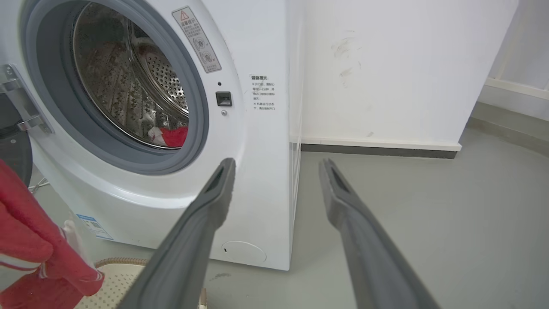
Prompt: Where along the depth axis is point x=451, y=101, counting from the camera?
(a) 783 mm
(b) 177 mm
(c) 291 mm
(d) 477 mm
Response: (a) 783 mm

Prompt: Which has the larger distance to the camera, point x=278, y=165 or point x=505, y=104?
(a) point x=278, y=165
(b) point x=505, y=104
Response: (b) point x=505, y=104

Prompt: Point x=317, y=125 is how far from the camera?
(a) 442 mm
(b) 2073 mm
(c) 957 mm
Response: (c) 957 mm

Prompt: Point x=56, y=241 — depth?
(a) 114 mm
(b) 215 mm
Response: (b) 215 mm

